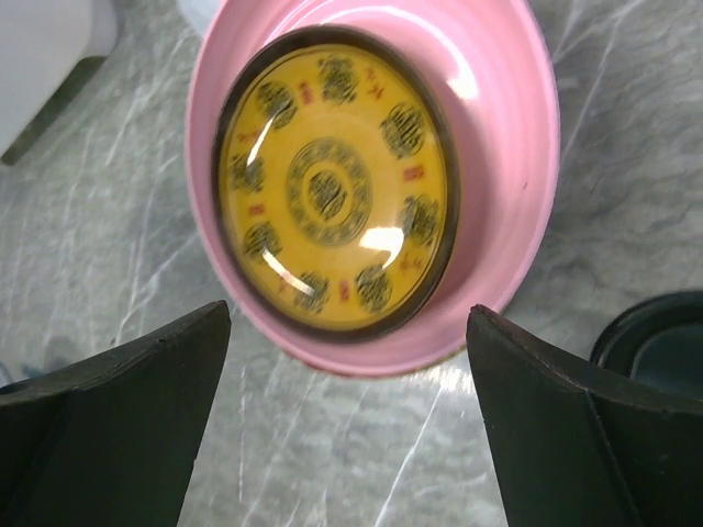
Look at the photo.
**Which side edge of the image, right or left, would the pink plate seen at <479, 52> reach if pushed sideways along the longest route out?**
Left

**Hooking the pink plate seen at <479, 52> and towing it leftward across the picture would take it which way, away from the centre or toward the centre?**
Toward the centre

